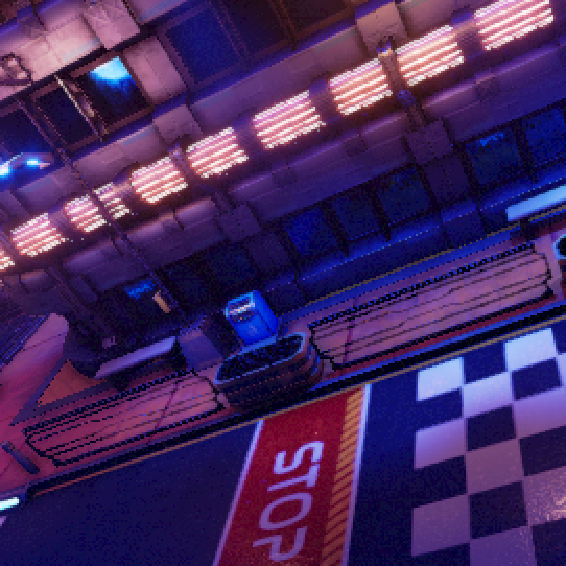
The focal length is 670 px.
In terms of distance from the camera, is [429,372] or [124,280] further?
[124,280]

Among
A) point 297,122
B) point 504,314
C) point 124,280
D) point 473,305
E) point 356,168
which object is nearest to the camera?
point 504,314

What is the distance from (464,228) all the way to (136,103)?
8.07 metres

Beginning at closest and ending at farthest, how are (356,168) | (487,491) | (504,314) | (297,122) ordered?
(487,491), (504,314), (297,122), (356,168)

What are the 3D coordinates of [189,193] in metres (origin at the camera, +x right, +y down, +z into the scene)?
(-2.03, -1.99, 17.46)

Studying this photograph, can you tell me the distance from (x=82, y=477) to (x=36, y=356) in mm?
10051

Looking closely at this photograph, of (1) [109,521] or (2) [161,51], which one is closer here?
(1) [109,521]

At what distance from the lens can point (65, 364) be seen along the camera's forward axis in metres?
23.5

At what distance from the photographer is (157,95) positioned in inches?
659

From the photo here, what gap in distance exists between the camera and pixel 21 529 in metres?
16.1

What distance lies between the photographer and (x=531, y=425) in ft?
33.2

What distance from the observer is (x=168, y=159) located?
16196mm

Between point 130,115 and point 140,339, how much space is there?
600 cm

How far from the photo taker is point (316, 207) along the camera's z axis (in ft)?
57.6

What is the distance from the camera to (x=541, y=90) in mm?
14363

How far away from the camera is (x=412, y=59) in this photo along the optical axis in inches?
547

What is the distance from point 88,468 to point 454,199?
10.9 metres

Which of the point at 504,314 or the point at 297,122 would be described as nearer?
the point at 504,314

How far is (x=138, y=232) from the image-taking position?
59.3ft

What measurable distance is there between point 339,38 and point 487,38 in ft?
10.2

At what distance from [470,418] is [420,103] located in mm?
7399

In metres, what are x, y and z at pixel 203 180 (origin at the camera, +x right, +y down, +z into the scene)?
(-1.56, -2.13, 16.17)

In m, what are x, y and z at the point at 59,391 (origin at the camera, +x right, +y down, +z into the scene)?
(-6.45, 3.45, 21.70)
